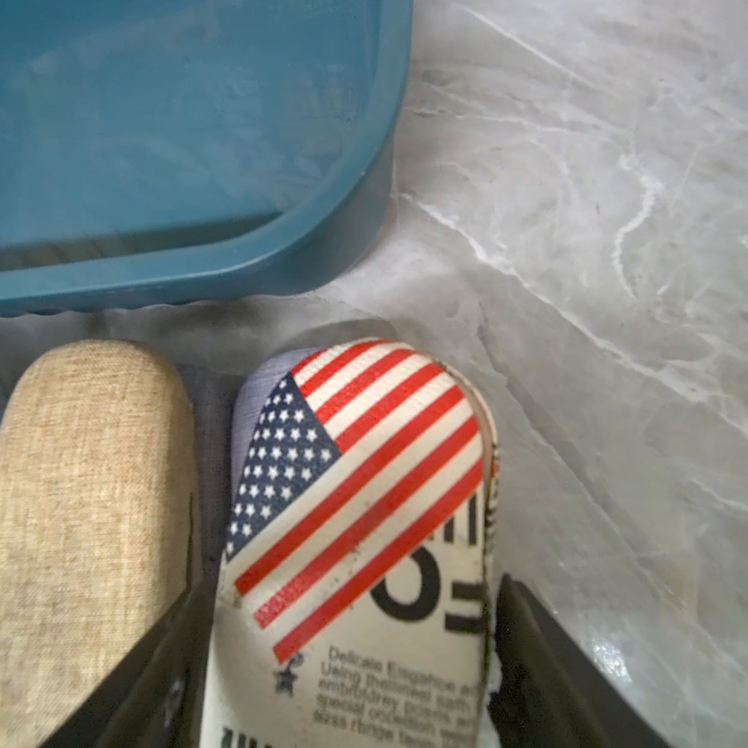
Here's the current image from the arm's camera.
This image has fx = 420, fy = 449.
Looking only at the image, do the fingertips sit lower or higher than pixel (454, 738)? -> higher
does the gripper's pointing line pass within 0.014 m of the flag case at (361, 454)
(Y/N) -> N
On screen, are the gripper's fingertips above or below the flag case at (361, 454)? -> below
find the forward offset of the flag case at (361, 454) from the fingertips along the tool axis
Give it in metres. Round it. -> 0.01
